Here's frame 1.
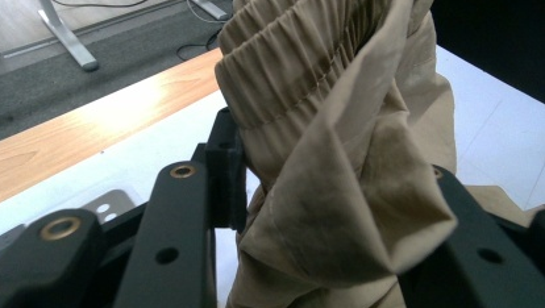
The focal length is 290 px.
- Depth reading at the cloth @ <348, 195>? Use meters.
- That's 0.062 meters.
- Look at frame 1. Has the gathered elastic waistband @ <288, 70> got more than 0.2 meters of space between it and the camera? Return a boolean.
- False
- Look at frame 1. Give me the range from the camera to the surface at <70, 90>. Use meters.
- It's about 1.253 meters away.
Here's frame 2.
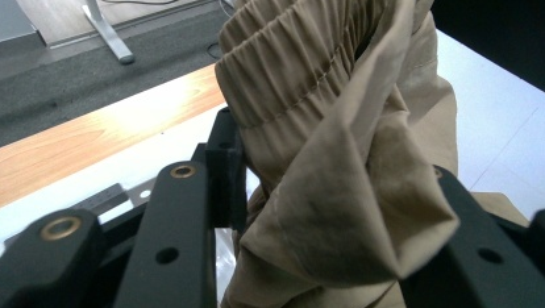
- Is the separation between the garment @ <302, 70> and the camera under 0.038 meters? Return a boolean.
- False
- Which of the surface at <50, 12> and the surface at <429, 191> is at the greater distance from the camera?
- The surface at <50, 12>, by depth.
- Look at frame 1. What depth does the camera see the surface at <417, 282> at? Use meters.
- It's roughly 0.071 meters from the lens.
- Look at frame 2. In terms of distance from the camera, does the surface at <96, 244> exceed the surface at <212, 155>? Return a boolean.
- False
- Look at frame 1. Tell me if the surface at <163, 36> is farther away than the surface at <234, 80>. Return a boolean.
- True
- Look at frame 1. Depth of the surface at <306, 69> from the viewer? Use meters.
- Approximately 0.086 meters.
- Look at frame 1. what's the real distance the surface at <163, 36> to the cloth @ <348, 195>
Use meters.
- About 1.776 meters.
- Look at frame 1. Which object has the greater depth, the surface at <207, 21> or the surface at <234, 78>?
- The surface at <207, 21> is more distant.
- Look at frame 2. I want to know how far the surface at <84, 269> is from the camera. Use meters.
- 0.057 meters from the camera.
